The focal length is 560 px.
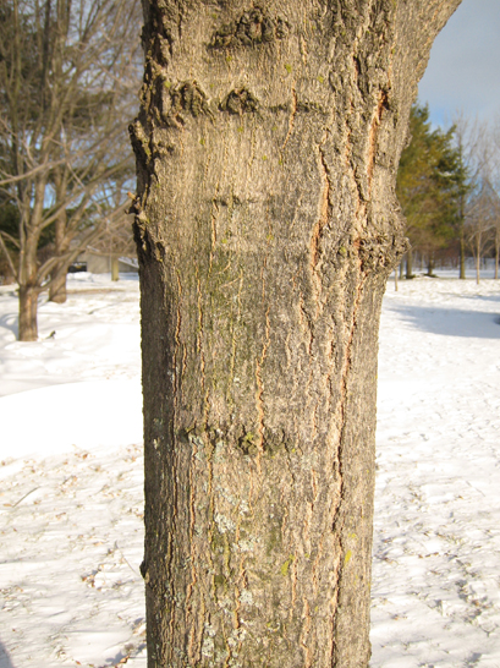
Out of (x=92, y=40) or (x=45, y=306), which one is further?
(x=45, y=306)

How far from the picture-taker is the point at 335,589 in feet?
3.61

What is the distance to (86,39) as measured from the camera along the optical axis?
9655mm

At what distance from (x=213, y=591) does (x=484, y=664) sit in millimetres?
2226

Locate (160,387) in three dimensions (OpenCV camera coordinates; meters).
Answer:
(-0.18, 0.11, 1.13)

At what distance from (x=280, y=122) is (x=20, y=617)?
3095 millimetres

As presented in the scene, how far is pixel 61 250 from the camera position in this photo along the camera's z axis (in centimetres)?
1152

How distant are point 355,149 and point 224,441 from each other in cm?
60

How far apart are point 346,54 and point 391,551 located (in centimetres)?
342

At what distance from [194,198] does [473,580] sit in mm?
3218

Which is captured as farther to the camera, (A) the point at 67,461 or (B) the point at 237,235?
(A) the point at 67,461

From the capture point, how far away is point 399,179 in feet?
79.8

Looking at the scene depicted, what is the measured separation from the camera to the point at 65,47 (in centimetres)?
969

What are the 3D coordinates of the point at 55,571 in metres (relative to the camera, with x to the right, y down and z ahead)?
(-1.22, 1.50, 3.54)

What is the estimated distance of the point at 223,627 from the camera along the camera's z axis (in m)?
1.07

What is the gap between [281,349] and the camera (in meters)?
1.04

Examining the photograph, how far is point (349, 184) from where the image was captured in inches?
41.3

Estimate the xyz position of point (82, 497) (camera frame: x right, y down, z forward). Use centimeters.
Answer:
(-141, 137, 471)

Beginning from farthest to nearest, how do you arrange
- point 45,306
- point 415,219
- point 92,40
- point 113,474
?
point 415,219
point 45,306
point 92,40
point 113,474

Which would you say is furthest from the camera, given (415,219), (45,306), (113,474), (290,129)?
(415,219)

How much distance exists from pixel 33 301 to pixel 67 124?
144 inches

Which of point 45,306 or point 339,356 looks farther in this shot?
point 45,306

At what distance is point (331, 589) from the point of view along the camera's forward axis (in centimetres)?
110
